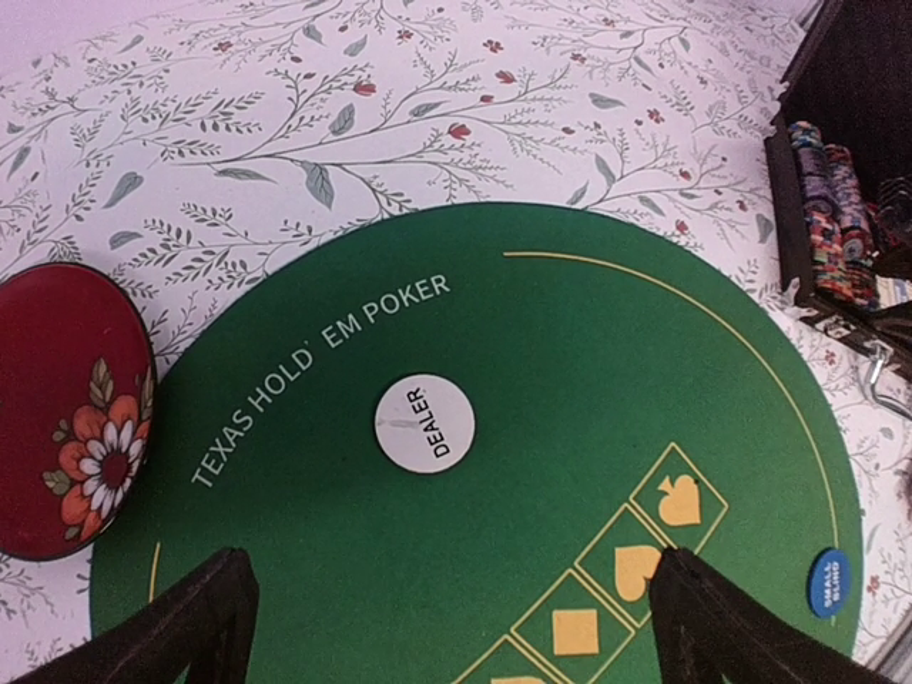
Say whether the dark red round disc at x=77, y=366 is left of the gripper. (yes/no)

Yes.

Say whether the round blue button is left of the gripper. (yes/no)

No.

Say whether the flowery cloth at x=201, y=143 is left of the gripper. (yes/no)

Yes.

